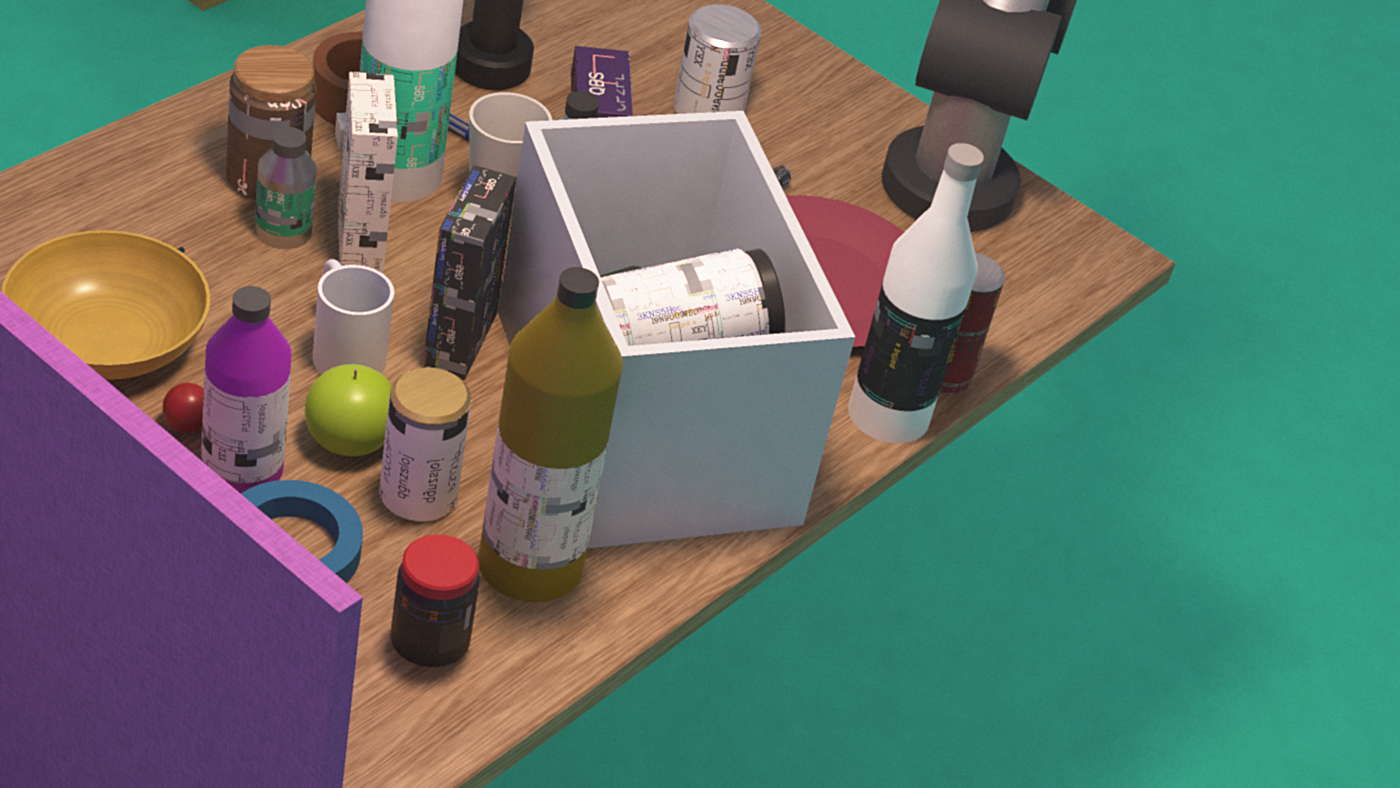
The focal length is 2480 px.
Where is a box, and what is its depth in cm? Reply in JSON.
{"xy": [367, 170], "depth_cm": 220.3}
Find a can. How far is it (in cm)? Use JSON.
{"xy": [717, 60], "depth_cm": 247.7}
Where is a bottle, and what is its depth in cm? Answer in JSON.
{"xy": [919, 311], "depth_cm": 213.4}
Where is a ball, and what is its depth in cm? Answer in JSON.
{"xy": [184, 407], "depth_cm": 207.3}
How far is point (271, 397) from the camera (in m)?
1.996
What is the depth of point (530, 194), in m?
2.138
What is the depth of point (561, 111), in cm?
252.2
